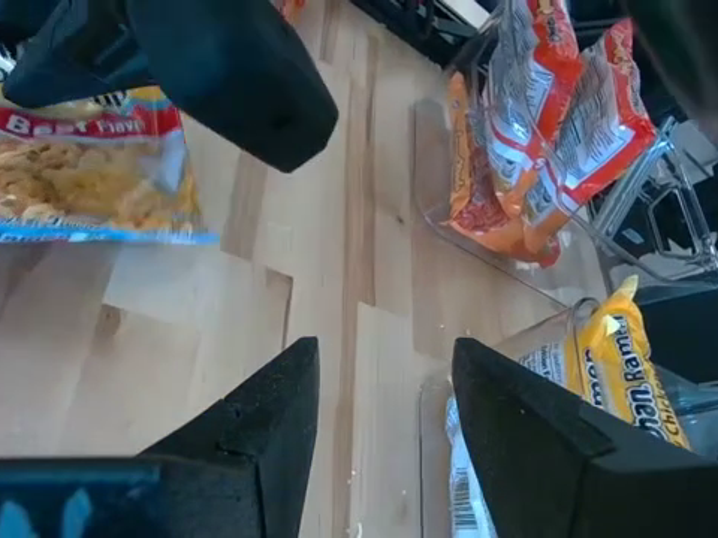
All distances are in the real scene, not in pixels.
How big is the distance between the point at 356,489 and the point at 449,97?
0.322 metres

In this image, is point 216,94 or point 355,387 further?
point 355,387

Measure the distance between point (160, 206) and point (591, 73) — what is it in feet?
0.983

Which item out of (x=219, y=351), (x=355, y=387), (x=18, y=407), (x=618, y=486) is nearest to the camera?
(x=618, y=486)

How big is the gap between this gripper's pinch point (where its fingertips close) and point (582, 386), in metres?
0.126

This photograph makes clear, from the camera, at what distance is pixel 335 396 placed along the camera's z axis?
25.0 centimetres

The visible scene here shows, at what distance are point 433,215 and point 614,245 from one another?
27.5 centimetres

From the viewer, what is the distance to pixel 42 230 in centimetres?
16.8

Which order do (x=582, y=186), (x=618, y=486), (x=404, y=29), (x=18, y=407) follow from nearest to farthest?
1. (x=618, y=486)
2. (x=18, y=407)
3. (x=582, y=186)
4. (x=404, y=29)

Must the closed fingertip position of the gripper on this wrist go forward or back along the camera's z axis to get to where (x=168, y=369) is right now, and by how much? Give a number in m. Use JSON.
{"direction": "forward", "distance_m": 0.093}

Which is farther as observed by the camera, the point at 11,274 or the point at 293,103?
the point at 11,274

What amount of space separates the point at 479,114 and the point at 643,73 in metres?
0.249

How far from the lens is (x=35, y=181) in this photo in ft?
0.567

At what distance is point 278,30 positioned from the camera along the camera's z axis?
0.436 feet

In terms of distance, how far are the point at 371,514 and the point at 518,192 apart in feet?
0.731

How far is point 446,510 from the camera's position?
265 millimetres

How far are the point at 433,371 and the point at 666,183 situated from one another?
0.405 meters

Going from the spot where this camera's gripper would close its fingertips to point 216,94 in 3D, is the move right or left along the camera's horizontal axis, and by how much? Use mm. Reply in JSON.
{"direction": "left", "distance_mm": 42}

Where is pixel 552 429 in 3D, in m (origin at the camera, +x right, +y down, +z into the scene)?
(0.026, 0.022, 0.065)

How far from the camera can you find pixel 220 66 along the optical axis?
0.113 meters

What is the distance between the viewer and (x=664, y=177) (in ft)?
1.747

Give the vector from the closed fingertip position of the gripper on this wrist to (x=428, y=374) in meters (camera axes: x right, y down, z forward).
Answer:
(0.036, 0.045, 0.189)

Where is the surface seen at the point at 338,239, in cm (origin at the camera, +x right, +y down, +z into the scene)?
(-1.3, -1.8, 29.6)

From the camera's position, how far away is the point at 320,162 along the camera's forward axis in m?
0.313

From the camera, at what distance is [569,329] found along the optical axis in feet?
0.713

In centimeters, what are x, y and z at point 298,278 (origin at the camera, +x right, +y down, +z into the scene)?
(-3.3, 0.5, 26.5)

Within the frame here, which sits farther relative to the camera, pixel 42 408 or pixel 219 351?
pixel 219 351
